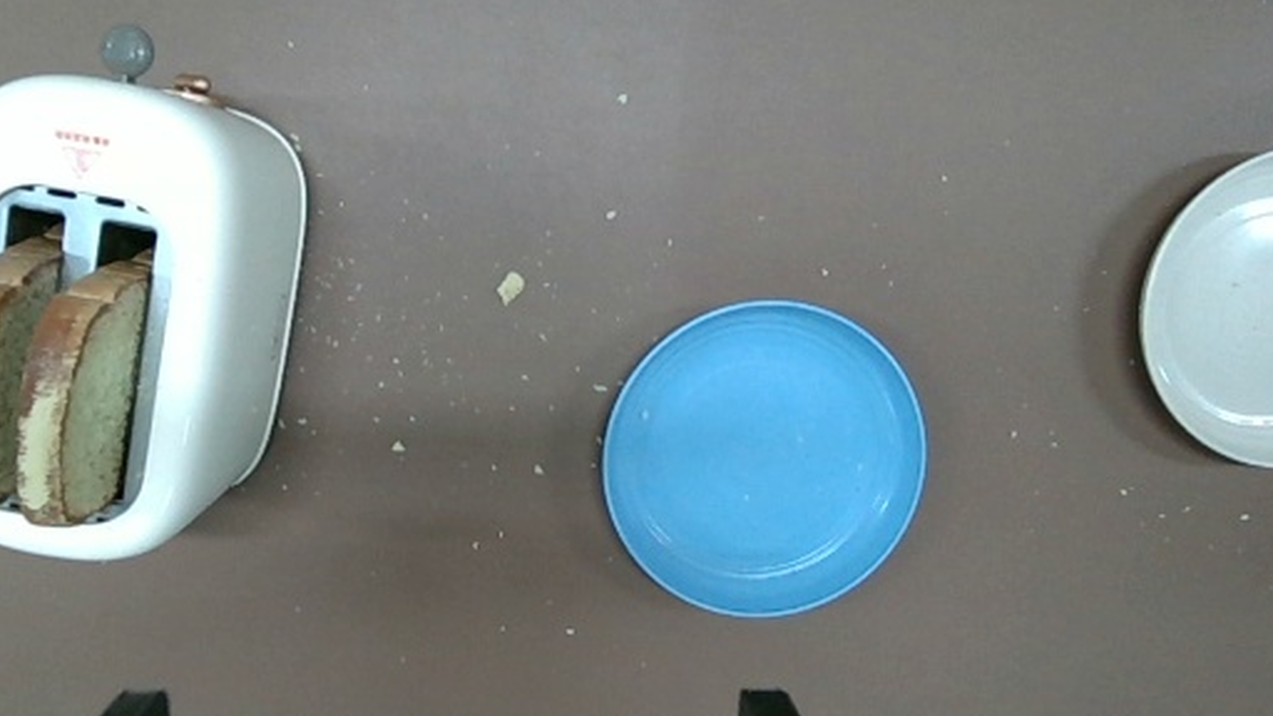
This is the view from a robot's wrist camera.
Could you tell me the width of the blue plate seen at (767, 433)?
20 cm wide.
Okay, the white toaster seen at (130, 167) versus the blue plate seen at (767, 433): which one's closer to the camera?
The white toaster is nearer the lens.
